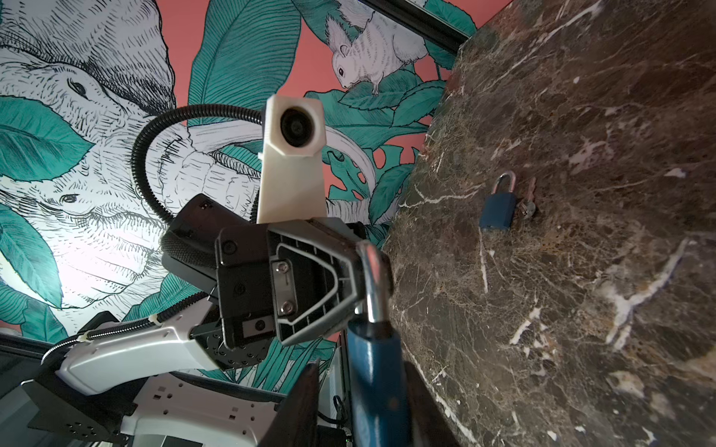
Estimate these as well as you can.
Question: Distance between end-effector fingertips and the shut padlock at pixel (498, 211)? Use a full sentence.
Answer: The gap between the jaw tips and the shut padlock at pixel (498, 211) is about 24.5 centimetres.

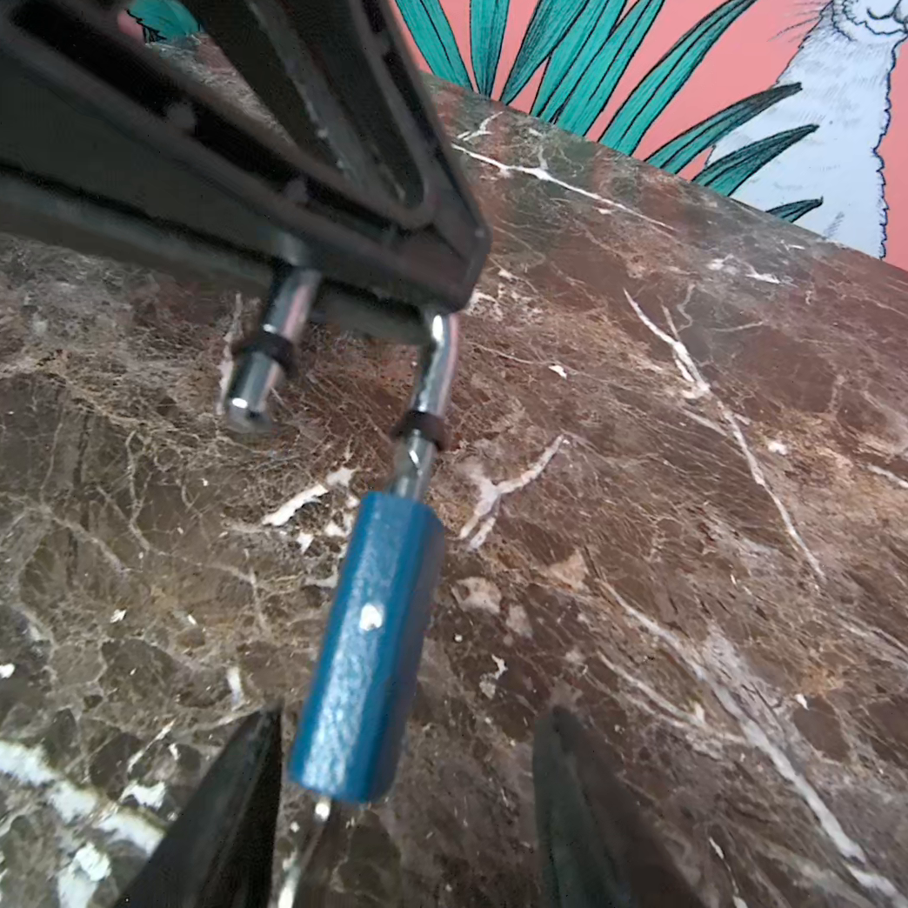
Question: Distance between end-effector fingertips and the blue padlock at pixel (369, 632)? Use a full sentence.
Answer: The gap between the jaw tips and the blue padlock at pixel (369, 632) is about 3.1 centimetres.

